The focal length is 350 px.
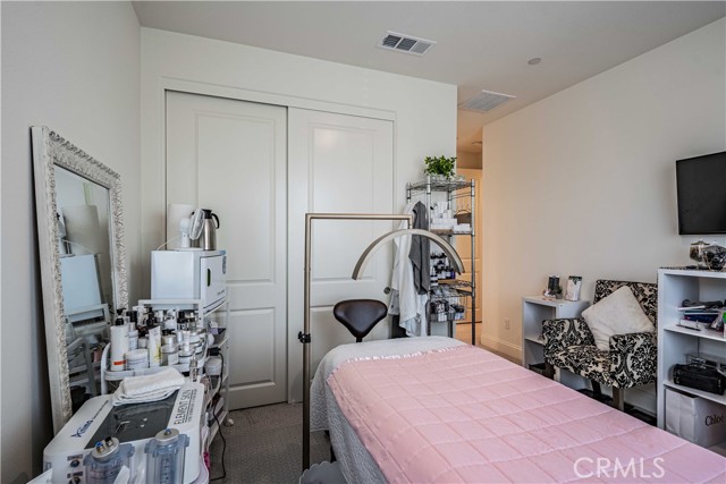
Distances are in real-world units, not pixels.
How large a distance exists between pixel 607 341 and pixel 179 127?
361 cm

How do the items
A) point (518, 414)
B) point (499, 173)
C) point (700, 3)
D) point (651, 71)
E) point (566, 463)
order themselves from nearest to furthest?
1. point (566, 463)
2. point (518, 414)
3. point (700, 3)
4. point (651, 71)
5. point (499, 173)

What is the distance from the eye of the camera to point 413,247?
2871 mm

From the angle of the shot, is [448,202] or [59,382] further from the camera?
[448,202]

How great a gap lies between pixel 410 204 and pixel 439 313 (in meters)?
0.97

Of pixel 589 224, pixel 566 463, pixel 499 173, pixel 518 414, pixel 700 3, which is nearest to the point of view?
pixel 566 463

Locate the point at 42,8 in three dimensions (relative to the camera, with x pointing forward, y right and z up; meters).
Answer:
(1.19, -1.09, 0.79)

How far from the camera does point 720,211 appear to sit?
223 centimetres

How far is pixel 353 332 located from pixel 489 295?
2668 mm

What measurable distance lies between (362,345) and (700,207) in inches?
95.3

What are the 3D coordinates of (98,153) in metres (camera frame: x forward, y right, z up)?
(1.69, -1.28, 0.43)

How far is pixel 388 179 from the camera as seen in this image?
3.22 metres

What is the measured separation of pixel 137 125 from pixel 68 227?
135cm

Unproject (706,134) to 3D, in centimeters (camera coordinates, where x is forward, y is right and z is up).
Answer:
(241, 236, 74)

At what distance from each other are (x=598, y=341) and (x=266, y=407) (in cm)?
267

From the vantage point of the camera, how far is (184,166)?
103 inches

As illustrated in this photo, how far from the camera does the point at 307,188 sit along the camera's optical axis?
294 centimetres

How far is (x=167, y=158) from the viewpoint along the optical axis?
256 cm

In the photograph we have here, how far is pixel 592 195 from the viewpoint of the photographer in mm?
3164

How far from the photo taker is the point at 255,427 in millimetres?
2473

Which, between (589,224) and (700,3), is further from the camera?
(589,224)

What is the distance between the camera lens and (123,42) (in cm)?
206

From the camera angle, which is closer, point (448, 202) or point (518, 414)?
point (518, 414)
